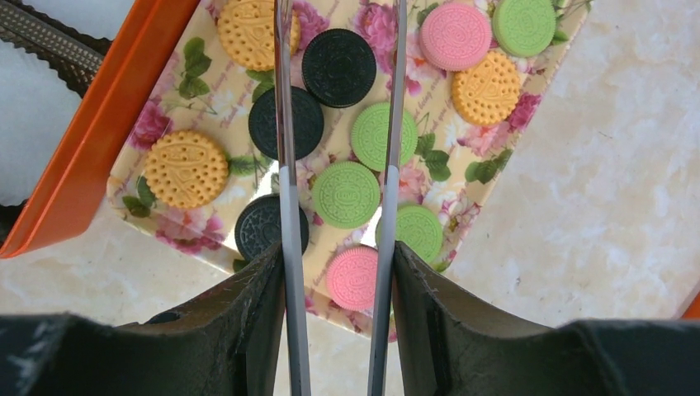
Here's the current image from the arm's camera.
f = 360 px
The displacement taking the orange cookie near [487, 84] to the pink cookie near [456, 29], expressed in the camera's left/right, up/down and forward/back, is 0.9 in to the left, 1.3 in up and 0.3 in back.
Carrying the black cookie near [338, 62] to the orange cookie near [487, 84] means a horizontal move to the right in the frame.
